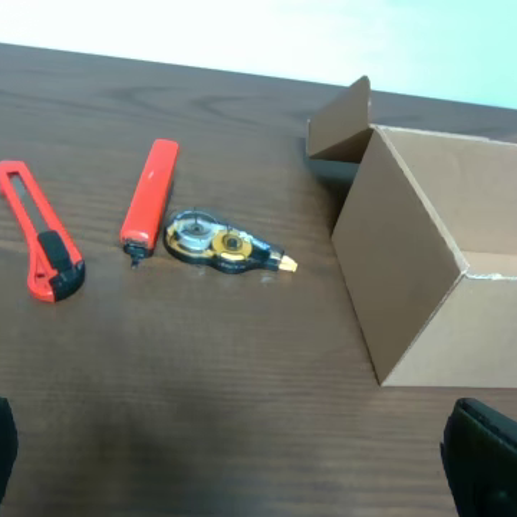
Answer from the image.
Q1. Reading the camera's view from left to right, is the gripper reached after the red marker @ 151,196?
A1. Yes.

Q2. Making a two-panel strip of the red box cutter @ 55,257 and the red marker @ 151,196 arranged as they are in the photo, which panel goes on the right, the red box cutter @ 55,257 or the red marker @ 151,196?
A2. The red marker.

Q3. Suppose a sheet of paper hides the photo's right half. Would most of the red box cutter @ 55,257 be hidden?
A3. No.

